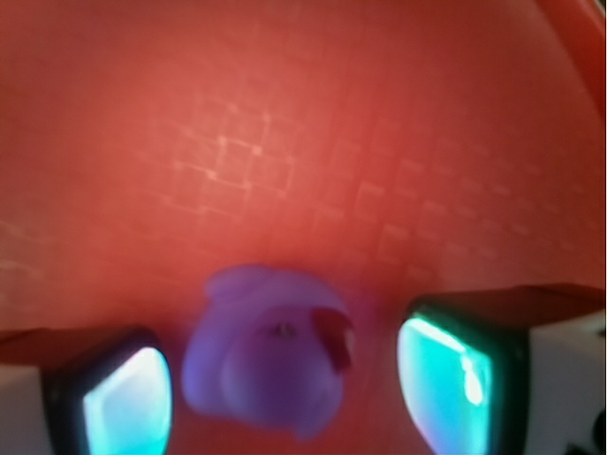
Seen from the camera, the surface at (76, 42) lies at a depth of 6.8 cm.
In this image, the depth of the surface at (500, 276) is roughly 7.7 cm.
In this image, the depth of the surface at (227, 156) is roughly 7.4 cm.
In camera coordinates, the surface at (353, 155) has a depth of 7.6 cm.
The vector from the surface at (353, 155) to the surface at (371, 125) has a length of 0.9 cm.
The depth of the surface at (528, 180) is 7.8 cm.
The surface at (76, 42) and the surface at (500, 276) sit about 11.9 cm from each other.
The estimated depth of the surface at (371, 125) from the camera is 7.6 cm.
